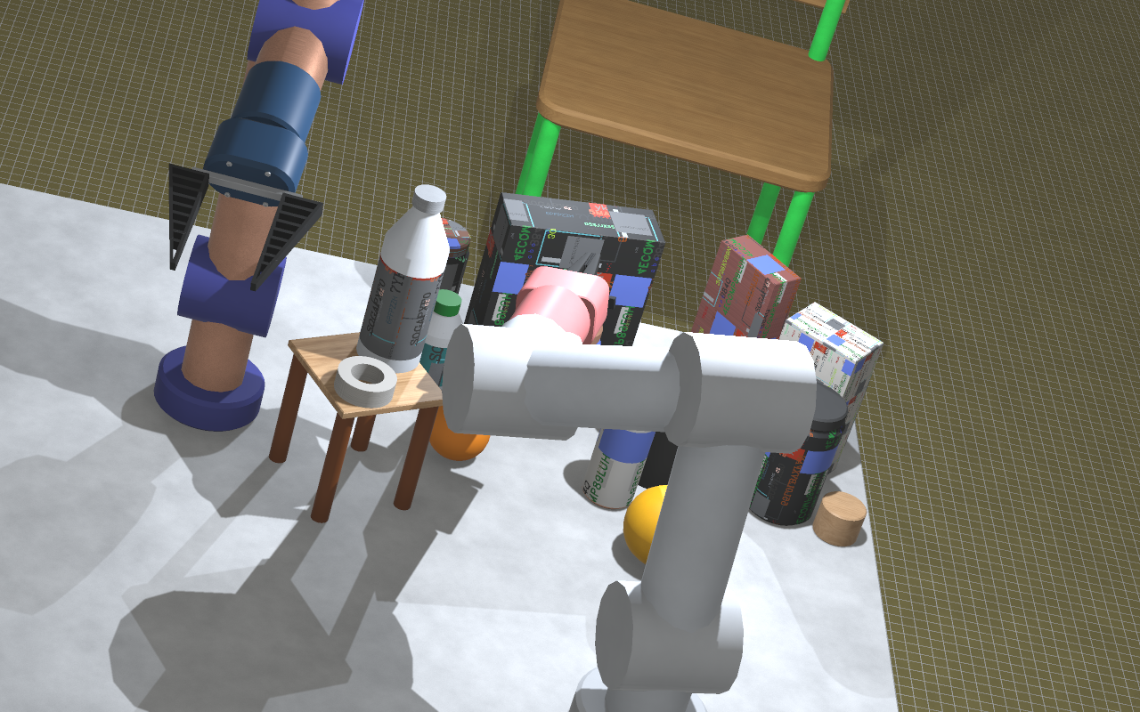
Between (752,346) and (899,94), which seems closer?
(752,346)

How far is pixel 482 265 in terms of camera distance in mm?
2838

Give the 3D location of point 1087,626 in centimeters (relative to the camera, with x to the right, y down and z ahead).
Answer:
(75.7, 39.6, 401.7)

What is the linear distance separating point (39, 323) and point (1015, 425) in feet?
6.841

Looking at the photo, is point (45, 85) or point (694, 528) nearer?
point (694, 528)

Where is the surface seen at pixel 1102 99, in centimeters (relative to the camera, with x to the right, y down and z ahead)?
(107.5, -51.9, 554.7)

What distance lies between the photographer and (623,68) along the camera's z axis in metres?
4.084

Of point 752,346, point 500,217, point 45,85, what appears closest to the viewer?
point 752,346

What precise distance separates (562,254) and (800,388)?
0.558 meters

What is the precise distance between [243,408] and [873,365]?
0.652 meters

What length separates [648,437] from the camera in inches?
106.62

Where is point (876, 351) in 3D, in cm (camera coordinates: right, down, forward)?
(31.5, -0.5, 282.1)

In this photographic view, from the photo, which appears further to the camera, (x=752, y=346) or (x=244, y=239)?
(x=244, y=239)

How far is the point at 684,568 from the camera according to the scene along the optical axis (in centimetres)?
234.4

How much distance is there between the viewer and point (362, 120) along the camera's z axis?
4.704 metres

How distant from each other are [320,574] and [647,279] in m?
0.499

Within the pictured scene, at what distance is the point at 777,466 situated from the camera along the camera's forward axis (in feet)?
9.070

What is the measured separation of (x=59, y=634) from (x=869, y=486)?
1997 millimetres

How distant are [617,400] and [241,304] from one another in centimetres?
47.0

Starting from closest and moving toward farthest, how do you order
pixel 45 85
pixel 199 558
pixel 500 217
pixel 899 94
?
1. pixel 199 558
2. pixel 500 217
3. pixel 45 85
4. pixel 899 94

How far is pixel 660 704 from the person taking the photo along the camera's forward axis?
2.411m

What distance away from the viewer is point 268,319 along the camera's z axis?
2.624 m

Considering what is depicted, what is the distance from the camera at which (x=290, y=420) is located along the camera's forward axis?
2.649 m
